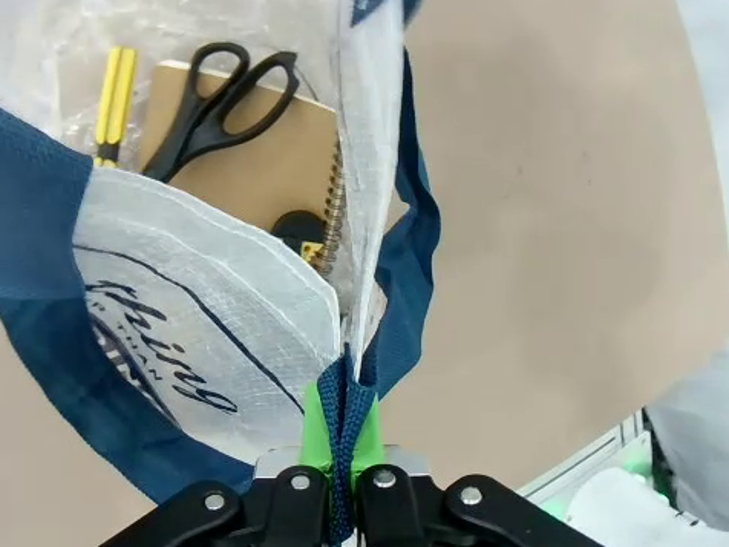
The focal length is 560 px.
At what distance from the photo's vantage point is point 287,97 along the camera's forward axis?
0.369 metres

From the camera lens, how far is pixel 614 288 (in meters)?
0.516

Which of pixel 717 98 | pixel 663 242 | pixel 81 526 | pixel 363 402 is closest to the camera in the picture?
pixel 363 402

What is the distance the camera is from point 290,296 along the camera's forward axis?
143 millimetres

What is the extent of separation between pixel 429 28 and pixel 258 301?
351 millimetres

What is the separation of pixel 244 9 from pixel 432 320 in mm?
284

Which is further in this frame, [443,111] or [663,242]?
[663,242]

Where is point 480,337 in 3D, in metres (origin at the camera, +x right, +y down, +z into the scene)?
(0.100, 0.055, 0.469)

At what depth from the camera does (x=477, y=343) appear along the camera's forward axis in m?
0.469

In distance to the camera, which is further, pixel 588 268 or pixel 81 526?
pixel 588 268

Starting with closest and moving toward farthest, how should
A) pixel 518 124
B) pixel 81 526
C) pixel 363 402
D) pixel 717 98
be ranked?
pixel 363 402 → pixel 81 526 → pixel 518 124 → pixel 717 98

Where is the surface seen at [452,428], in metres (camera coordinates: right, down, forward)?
(0.078, 0.136, 0.472)

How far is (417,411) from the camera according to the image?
457 millimetres

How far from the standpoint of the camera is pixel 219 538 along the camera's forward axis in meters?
0.096

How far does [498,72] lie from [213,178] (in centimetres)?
25.4

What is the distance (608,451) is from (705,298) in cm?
27.0

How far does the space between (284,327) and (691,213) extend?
0.564 m

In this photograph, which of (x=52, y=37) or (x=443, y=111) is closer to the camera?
(x=52, y=37)

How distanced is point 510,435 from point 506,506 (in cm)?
42.6

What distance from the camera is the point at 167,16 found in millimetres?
351

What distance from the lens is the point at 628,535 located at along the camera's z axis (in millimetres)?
604

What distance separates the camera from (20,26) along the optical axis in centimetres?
31.1

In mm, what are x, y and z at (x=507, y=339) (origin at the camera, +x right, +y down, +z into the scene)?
(127, 58, 479)
